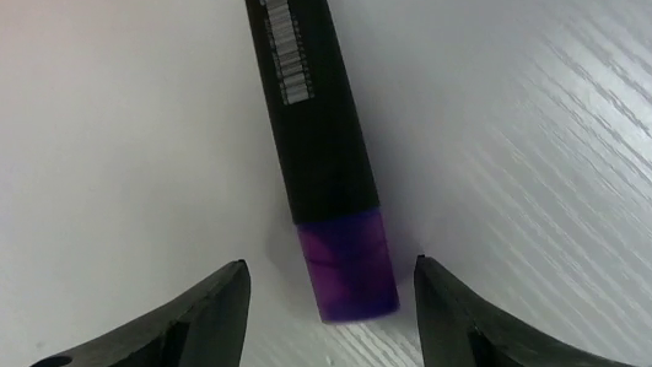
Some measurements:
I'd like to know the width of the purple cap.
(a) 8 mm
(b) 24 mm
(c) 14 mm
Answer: b
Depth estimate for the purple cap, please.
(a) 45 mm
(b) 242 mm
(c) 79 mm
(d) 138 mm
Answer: d
